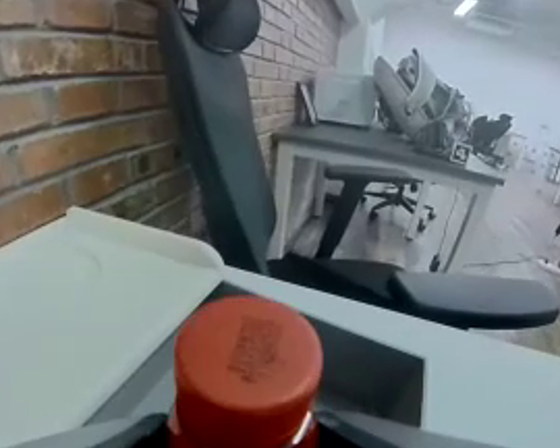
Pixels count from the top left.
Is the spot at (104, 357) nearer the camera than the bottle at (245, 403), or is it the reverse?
The bottle at (245, 403).

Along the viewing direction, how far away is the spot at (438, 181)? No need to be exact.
102 centimetres.

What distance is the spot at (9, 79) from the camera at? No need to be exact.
25 centimetres.

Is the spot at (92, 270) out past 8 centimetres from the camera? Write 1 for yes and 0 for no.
1

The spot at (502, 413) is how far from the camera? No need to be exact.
17 centimetres.

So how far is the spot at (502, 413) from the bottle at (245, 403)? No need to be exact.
23 centimetres.

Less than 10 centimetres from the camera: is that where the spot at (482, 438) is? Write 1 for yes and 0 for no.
0

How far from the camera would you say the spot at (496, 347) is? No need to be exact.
24 centimetres.

